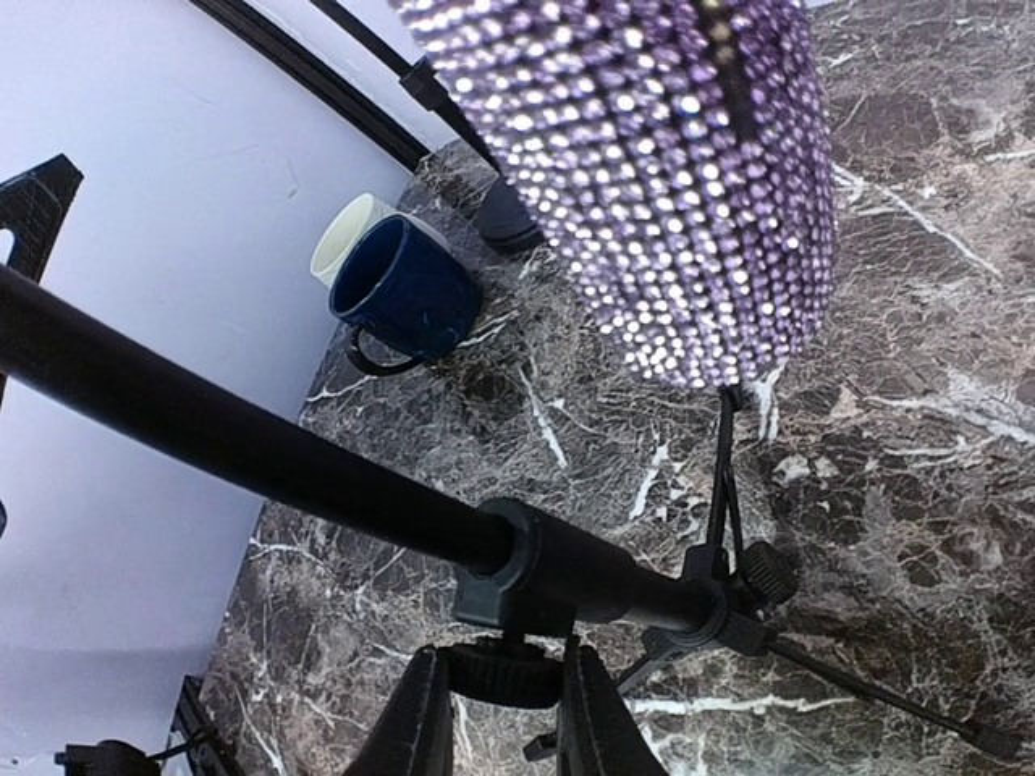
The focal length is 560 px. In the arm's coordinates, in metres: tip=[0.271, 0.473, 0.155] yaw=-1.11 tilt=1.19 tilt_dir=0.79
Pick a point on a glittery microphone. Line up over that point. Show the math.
Glittery microphone: at (655, 128)
Spot straight below the gripper: (504, 671)
Offset right in the picture ≈ 0.064 m
Offset up in the picture ≈ 0.033 m
Picture right, in the arm's axes = (cos(yaw), sin(yaw)) = (cos(-1.11), sin(-1.11)) = (0.445, -0.896)
Picture up, in the arm's axes = (-sin(yaw), cos(yaw)) = (0.896, 0.445)
Move = offset right × picture right + offset up × picture up = 0.064 × (0.445, -0.896) + 0.033 × (0.896, 0.445) = (0.058, -0.043) m
Target = tip + move = (0.271, 0.473) + (0.058, -0.043) = (0.329, 0.430) m
Length of the move = √(0.058² + (-0.043)²) = 0.072 m
Lined up to begin with (within 0.02 m)? 0.072 ≥ 0.02, so no
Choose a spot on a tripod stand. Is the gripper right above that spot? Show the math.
Tripod stand: at (537, 574)
Spot straight below the gripper: (504, 671)
Offset right in the picture ≈ 0.015 m
Offset up in the picture ≈ 0.015 m
Picture right, in the arm's axes = (cos(yaw), sin(yaw)) = (cos(-1.11), sin(-1.11)) = (0.445, -0.896)
Picture up, in the arm's axes = (-sin(yaw), cos(yaw)) = (0.896, 0.445)
Move = offset right × picture right + offset up × picture up = 0.015 × (0.445, -0.896) + 0.015 × (0.896, 0.445) = (0.020, -0.007) m
Target = tip + move = (0.271, 0.473) + (0.020, -0.007) = (0.291, 0.466) m
Length of the move = √(0.020² + (-0.007)²) = 0.021 m
Lined up (within 0.02 m)? 0.021 ≥ 0.02, so no
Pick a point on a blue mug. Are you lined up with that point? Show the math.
Blue mug: at (400, 290)
Spot straight below the gripper: (504, 671)
Offset right in the picture ≈ -0.148 m
Offset up in the picture ≈ 0.255 m
Picture right, in the arm's axes = (cos(yaw), sin(yaw)) = (cos(-1.11), sin(-1.11)) = (0.445, -0.896)
Picture up, in the arm's axes = (-sin(yaw), cos(yaw)) = (0.896, 0.445)
Move = offset right × picture right + offset up × picture up = -0.148 × (0.445, -0.896) + 0.255 × (0.896, 0.445) = (0.163, 0.246) m
Target = tip + move = (0.271, 0.473) + (0.163, 0.246) = (0.434, 0.719) m
Length of the move = √(0.163² + 0.246²) = 0.295 m
Lined up (within 0.02 m)? 0.295 ≥ 0.02, so no
